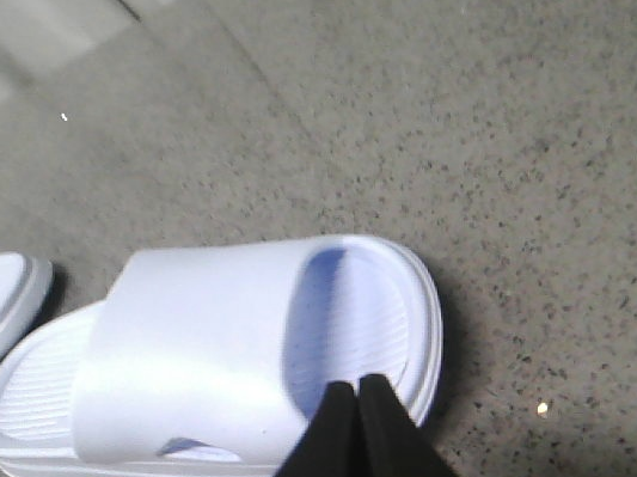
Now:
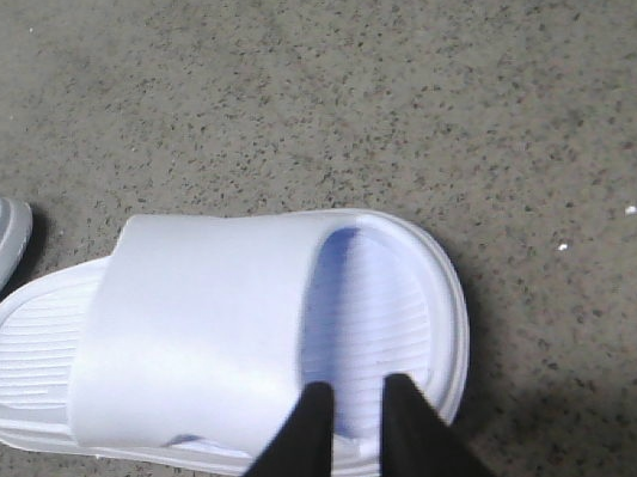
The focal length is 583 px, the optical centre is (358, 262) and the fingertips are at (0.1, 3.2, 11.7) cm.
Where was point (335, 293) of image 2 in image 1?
[324, 310]
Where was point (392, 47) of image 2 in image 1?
[381, 103]
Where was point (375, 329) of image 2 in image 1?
[359, 337]
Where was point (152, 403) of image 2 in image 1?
[148, 411]
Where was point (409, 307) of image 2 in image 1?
[390, 313]
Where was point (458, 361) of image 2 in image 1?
[431, 356]
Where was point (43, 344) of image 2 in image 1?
[53, 381]
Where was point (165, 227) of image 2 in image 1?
[165, 259]
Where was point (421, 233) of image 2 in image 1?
[401, 248]
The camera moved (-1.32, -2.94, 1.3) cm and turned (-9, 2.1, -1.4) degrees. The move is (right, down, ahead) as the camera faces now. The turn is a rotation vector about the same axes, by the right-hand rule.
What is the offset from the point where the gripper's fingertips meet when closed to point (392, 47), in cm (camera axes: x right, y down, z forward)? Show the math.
Same point in image 1: (381, 103)
Lens distortion: small
Corrected for the turn = (381, 103) rotated by (9, -2.1, 1.4) degrees = (366, 0)
Shift in y = 0 - 47 = -47 px
Pixels from centre = 0 - 262 = -262 px
Depth = (focal length * move down - pixels from centre * move ahead) / shift = (583 * (-2.94) - (-262) * 1.3) / (-47) = (-1714.02 - (-340.6)) / (-47) = -1373.42 / (-47) = 29.2 cm
Right of the camera = (x - centre x) * depth / focal length = (392 - 358) * 29.2 / 583 = 1.7 cm
Down from the camera = (y - centre y) * depth / focal length = (47 - 262) * 29.2 / 583 = -10.8 cm
From the fingertips = (right, down, depth) - fingertips = (1.7, -10.8, 29.2) - (0.1, 3.2, 11.7) = (1.6, -14.0, 17.5) cm
Is that point where the fingertips would close? no
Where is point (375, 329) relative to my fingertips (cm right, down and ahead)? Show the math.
Same point in image 1: (359, 337)
Lens distortion: small
Corrected for the turn = (359, 337) rotated by (9, -2.1, 1.4) degrees = (337, 245)
Shift in y = 245 - 329 = -84 px
Pixels from centre = 245 - 262 = -17 px
Depth = (focal length * move down - pixels from centre * move ahead) / shift = (583 * (-2.94) - (-17) * 1.3) / (-84) = (-1714.02 - (-22.1)) / (-84) = -1691.92 / (-84) = 20.1 cm
Right of the camera = (x - centre x) * depth / focal length = (375 - 358) * 20.1 / 583 = 0.6 cm
Down from the camera = (y - centre y) * depth / focal length = (329 - 262) * 20.1 / 583 = 2.3 cm
From the fingertips = (right, down, depth) - fingertips = (0.6, 2.3, 20.1) - (0.1, 3.2, 11.7) = (0.5, -0.9, 8.4) cm
Is that point where the fingertips would close? no
